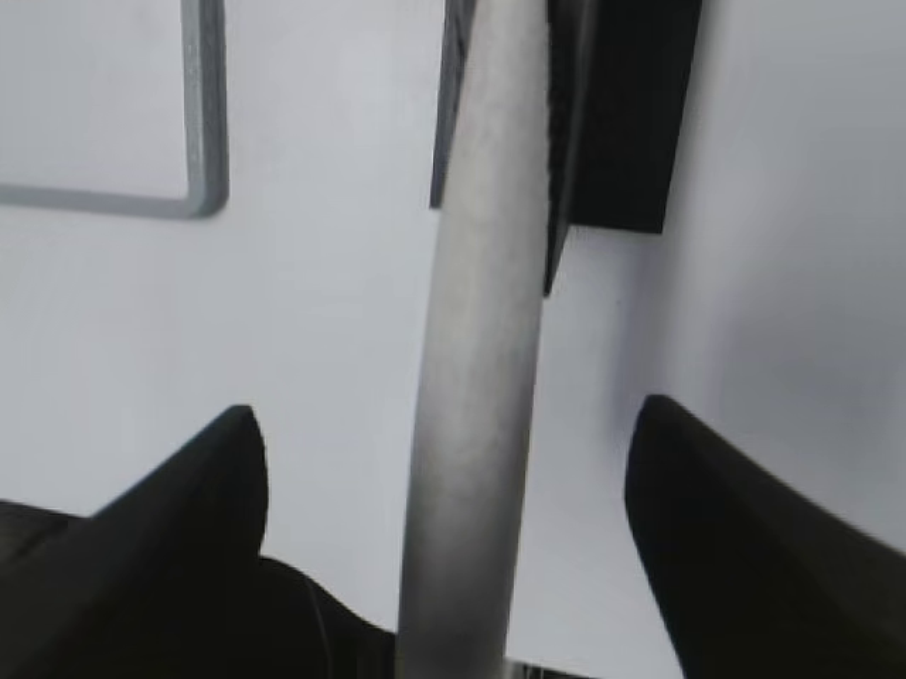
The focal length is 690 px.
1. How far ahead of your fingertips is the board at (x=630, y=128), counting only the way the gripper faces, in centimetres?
12.5 cm
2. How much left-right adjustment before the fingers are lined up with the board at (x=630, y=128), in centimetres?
6.0 cm to the right
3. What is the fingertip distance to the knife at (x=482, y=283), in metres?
0.036 m
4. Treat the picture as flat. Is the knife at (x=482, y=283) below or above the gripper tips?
above
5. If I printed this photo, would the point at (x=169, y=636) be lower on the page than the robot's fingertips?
yes
